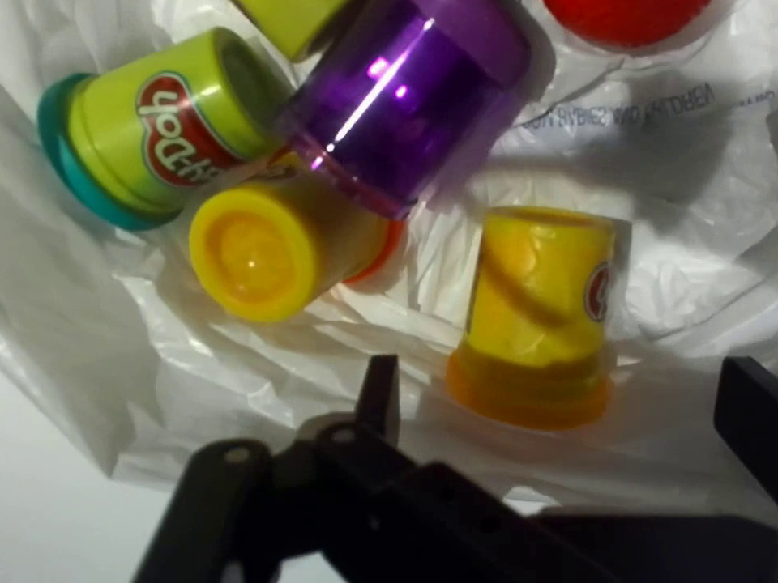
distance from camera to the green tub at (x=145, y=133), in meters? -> 0.161 m.
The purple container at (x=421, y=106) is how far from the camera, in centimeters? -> 14.3 cm.
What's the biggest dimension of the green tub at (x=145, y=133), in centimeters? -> 6.4 cm.
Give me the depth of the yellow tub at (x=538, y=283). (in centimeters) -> 15.7 cm.
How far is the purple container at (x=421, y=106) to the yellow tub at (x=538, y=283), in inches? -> 2.1 in.
